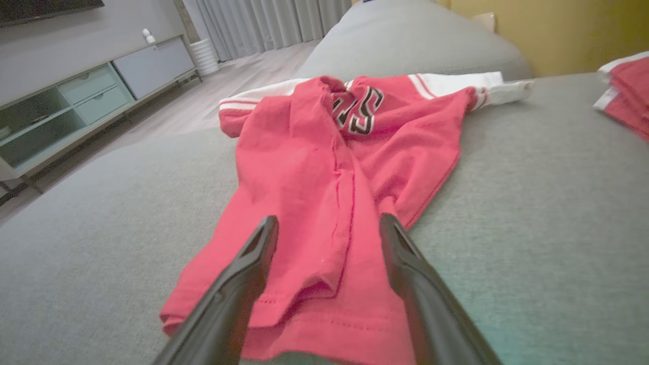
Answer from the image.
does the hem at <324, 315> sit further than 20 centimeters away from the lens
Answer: No
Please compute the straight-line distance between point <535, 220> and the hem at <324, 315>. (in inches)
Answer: 5.4 inches
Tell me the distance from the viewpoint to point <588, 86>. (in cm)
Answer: 25.3 centimeters
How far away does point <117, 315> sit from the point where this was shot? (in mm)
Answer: 171 millimeters
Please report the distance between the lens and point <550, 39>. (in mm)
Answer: 455 millimeters
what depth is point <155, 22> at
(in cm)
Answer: 259.1 centimeters
